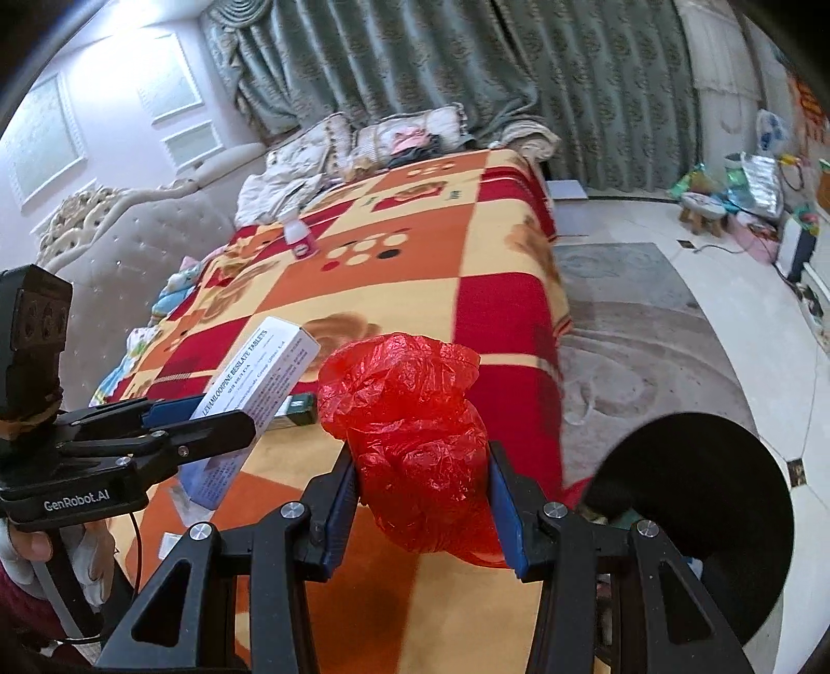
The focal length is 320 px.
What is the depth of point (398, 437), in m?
0.095
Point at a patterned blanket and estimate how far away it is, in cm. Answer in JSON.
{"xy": [439, 249], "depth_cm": 42.7}
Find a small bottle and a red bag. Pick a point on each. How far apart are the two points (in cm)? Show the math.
Small bottle: pixel (298, 235), depth ~ 54.4 cm
Red bag: pixel (390, 394), depth ~ 9.8 cm
Offset across the image ~ 34.2 cm
Depth offset = 54.4 - 9.8 = 44.6 cm
Distance = sqrt(offset across the image**2 + depth offset**2) = sqrt(34.2**2 + 44.6**2) = 56.2 cm
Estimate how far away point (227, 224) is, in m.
1.441
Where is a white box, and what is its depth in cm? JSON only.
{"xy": [266, 368], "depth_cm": 14.2}
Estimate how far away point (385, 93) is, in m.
1.354
